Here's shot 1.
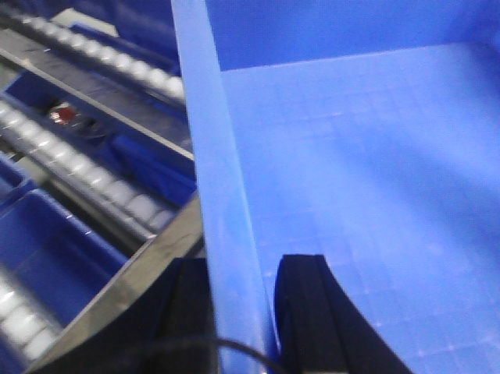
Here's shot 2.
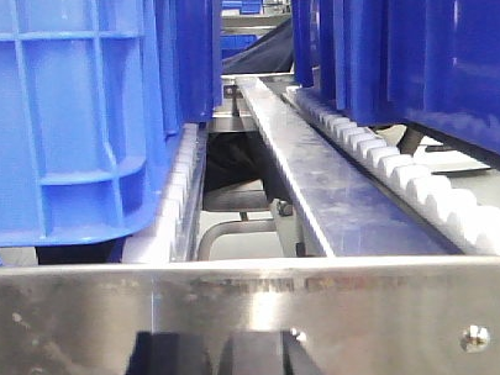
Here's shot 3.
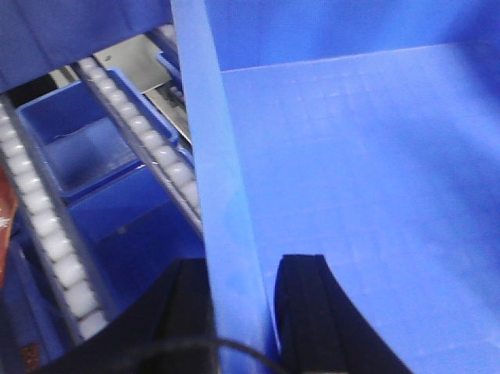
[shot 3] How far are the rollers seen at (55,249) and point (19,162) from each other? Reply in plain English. The Euclidean distance from the rollers seen at (55,249) to point (19,162) measures 15.9 cm.
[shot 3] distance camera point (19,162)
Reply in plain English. By my estimate, point (19,162) is 50.7 cm from the camera.
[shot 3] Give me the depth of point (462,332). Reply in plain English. Point (462,332) sits 25.9 cm from the camera.
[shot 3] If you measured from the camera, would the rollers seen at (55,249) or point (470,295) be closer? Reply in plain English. Of the rollers seen at (55,249) and point (470,295), the shallower in depth is point (470,295).
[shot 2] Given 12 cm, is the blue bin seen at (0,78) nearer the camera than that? no
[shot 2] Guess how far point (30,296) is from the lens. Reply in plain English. Along the camera's viewing axis, point (30,296) is 19.7 cm out.
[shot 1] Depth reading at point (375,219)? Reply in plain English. The distance from the camera to point (375,219) comes out to 28.7 cm.
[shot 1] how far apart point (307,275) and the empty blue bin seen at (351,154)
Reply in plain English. Between point (307,275) and the empty blue bin seen at (351,154), the distance is 22.5 cm.
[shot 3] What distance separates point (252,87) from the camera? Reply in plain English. Seen from the camera, point (252,87) lies at a depth of 35.4 cm.
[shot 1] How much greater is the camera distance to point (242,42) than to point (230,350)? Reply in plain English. Relative to the camera, point (242,42) is deeper than point (230,350) by 25.0 cm.
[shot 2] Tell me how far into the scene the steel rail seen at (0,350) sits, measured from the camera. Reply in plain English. Measured from the camera, the steel rail seen at (0,350) is 19.7 cm away.
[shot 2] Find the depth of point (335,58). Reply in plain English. The camera depth at point (335,58) is 67.5 cm.
